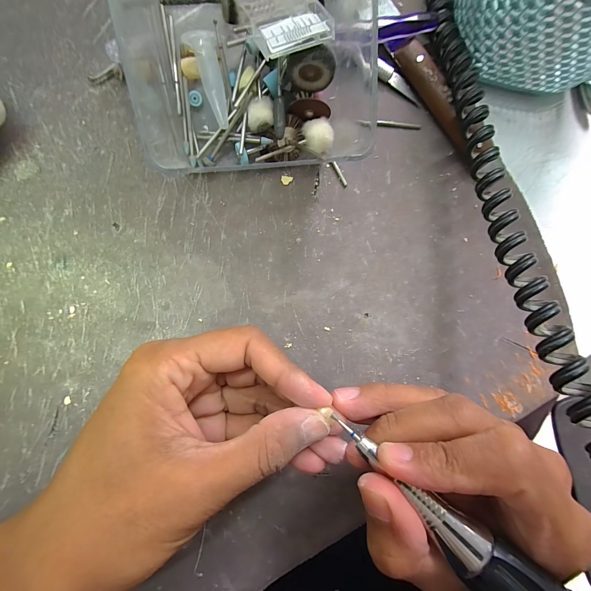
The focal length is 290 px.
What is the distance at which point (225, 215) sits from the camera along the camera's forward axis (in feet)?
0.569

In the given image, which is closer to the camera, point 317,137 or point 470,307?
point 317,137

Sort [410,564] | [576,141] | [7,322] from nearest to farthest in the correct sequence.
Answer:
[410,564] → [7,322] → [576,141]

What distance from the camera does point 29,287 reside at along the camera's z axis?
15.7 cm

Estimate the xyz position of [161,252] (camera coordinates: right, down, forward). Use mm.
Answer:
(-77, -25, 168)

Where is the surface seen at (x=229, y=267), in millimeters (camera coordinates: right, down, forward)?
(-39, -16, 173)

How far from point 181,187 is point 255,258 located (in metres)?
0.060

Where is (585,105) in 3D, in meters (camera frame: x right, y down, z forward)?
(0.210, -0.137, 0.210)

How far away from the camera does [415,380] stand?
187 millimetres

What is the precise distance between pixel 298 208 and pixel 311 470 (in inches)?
5.57

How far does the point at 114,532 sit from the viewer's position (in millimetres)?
94

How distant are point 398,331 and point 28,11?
283 mm

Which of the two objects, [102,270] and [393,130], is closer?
[102,270]

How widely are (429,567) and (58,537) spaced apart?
0.420 ft

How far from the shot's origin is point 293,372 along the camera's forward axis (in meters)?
0.123

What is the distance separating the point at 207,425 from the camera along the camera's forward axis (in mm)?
144

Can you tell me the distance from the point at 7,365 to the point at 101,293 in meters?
0.060

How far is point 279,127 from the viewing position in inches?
5.99

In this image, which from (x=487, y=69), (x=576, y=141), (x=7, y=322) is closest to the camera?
(x=7, y=322)

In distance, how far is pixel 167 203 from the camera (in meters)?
0.169

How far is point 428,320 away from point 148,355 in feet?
0.538

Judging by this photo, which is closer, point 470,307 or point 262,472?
point 262,472

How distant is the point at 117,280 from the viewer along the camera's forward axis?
6.43 inches
